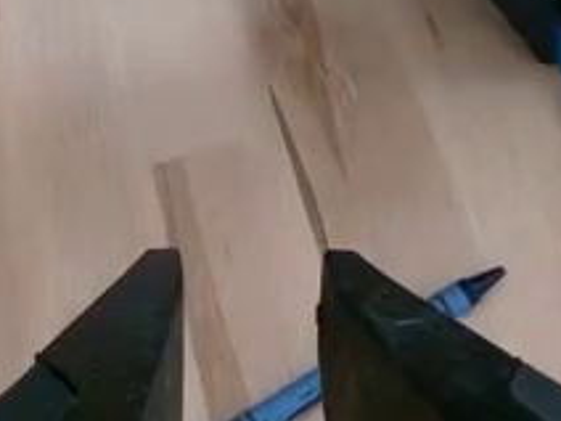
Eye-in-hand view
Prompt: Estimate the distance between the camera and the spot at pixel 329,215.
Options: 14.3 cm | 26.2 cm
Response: 26.2 cm

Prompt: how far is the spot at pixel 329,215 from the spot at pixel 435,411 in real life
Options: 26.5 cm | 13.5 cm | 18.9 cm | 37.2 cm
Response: 18.9 cm

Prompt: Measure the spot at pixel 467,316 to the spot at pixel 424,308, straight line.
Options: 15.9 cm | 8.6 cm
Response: 15.9 cm

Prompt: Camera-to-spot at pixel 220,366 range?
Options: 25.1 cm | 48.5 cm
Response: 25.1 cm

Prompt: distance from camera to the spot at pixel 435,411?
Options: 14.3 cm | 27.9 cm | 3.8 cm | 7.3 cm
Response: 7.3 cm

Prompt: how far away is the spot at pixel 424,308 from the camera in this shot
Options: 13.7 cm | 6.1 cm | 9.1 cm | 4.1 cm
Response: 9.1 cm

